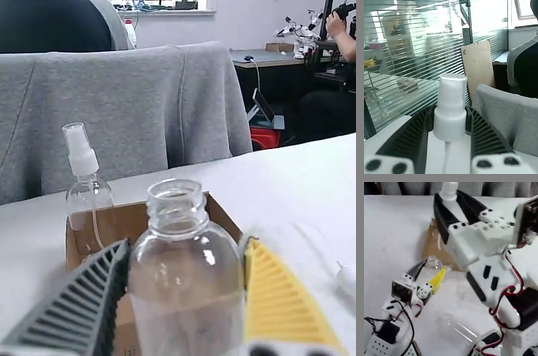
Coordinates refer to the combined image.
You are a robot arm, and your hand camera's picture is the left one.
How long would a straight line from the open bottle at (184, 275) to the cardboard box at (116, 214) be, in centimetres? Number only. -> 26.4
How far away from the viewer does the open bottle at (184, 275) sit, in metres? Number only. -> 0.107
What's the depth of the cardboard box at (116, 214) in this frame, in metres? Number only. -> 0.361
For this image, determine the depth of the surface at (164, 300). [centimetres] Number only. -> 10.8
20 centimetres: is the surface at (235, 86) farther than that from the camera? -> yep
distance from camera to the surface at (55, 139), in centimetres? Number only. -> 47.5
